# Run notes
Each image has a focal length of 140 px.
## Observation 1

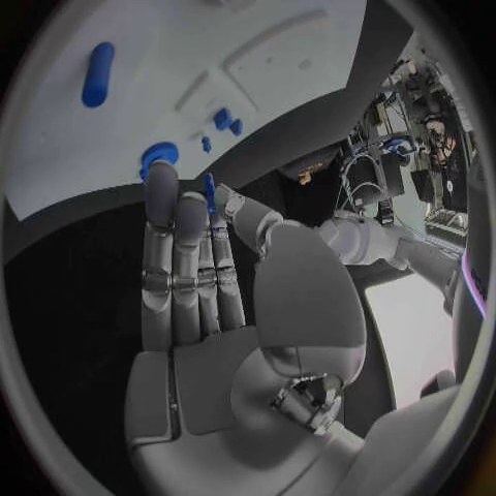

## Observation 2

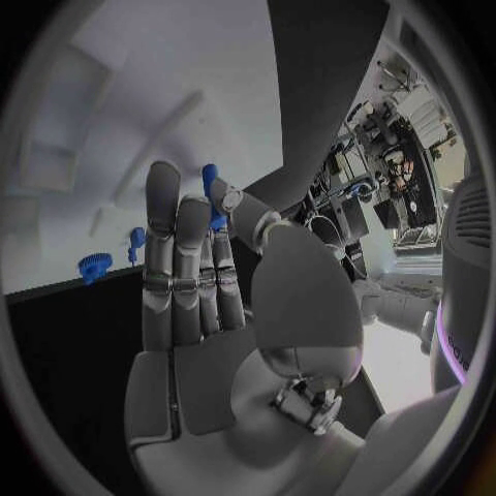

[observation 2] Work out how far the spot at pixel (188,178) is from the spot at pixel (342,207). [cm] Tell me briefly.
Best guess: 130.1 cm.

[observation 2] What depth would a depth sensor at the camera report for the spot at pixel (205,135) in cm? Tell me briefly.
I'd estimate 9.3 cm.

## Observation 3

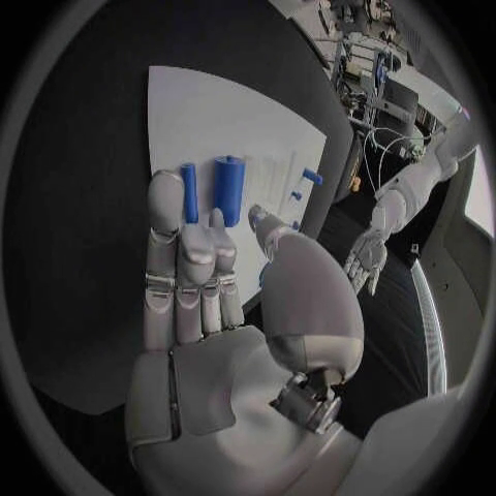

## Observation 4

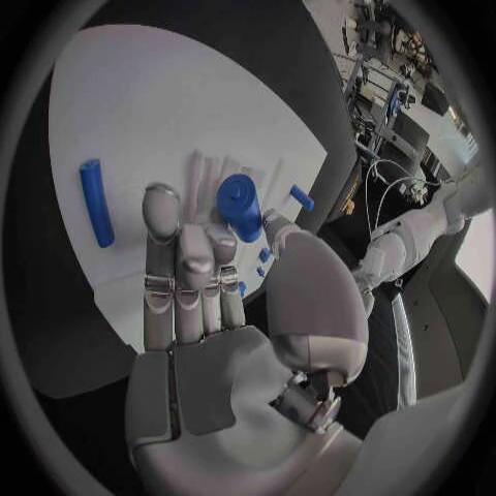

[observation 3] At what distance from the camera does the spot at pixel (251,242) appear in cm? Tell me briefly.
Approximately 26.3 cm.

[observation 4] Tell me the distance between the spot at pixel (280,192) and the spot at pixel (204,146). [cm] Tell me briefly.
About 14.0 cm.

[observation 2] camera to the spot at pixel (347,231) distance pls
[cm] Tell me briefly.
Its depth is about 95.5 cm.

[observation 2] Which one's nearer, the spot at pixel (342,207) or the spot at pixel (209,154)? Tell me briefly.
It's the spot at pixel (209,154).

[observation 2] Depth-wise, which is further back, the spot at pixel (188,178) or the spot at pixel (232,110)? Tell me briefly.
It's the spot at pixel (188,178).

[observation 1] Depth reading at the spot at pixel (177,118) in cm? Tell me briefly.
Estimated at 13.7 cm.

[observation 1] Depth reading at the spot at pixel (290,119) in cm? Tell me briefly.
24.1 cm from the camera.

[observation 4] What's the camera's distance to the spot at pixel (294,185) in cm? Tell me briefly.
That's 21.5 cm.

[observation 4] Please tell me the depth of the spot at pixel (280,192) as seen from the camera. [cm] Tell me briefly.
It's about 20.9 cm away.

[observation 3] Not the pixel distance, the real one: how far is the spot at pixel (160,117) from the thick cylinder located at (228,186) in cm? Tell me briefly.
roughly 8.0 cm

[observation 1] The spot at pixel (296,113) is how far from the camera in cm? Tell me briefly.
That's 22.1 cm.

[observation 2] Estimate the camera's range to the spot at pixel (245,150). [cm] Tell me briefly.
13.4 cm, roughly.

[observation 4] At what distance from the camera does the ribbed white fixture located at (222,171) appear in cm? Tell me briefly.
About 12.7 cm from the camera.

